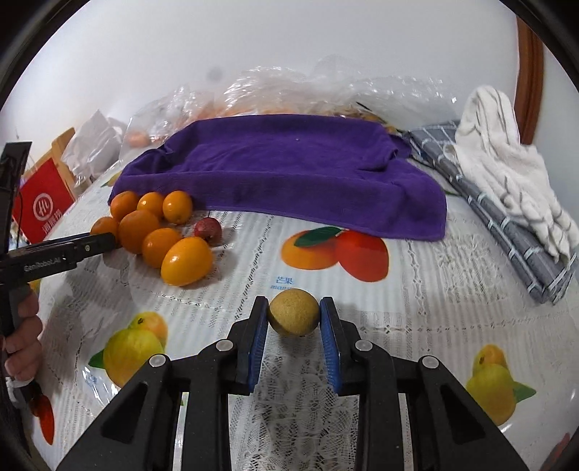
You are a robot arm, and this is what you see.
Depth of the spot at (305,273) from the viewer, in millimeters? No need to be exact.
About 157 mm.

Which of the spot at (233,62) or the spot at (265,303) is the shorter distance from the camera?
The spot at (265,303).

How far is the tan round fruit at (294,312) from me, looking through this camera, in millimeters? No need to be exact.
About 104 mm.

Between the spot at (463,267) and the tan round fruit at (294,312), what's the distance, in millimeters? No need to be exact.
About 153 mm.

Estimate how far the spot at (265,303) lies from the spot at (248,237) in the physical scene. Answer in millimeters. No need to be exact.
About 84 mm.

